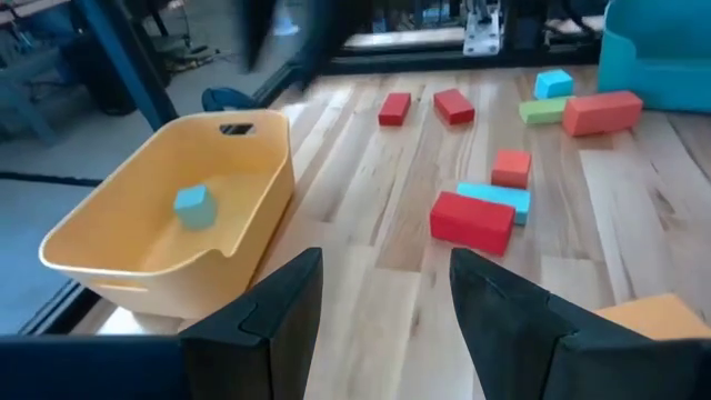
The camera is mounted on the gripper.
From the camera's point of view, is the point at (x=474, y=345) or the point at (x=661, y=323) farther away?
the point at (x=661, y=323)
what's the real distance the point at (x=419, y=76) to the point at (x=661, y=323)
roughly 44.3 cm
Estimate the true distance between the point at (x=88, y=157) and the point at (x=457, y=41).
roughly 272.5 cm
